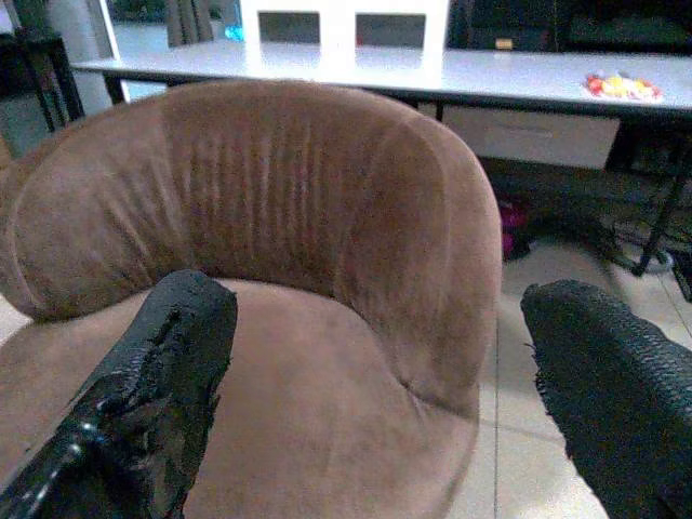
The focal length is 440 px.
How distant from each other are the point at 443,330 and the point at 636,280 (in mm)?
1192

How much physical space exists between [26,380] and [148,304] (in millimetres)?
691

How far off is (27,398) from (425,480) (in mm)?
535

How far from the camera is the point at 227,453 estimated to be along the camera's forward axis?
1.673ft

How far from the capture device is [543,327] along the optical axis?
0.097 metres

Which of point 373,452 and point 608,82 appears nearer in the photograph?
point 373,452

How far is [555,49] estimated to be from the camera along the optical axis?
1.244 meters

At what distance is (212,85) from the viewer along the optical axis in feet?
2.668

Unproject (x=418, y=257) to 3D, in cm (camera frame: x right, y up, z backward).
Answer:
(9.5, -0.5, -56.4)

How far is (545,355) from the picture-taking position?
0.098 metres

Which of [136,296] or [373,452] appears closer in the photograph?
[373,452]

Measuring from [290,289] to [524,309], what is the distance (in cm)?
71.8

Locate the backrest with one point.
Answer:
[304, 184]

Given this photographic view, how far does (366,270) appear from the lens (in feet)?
2.269

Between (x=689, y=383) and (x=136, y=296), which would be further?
(x=136, y=296)

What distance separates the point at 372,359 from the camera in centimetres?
65.8

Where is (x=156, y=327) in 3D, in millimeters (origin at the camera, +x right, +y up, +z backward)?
(-33, -13, -76)

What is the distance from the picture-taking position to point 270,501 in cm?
47.1
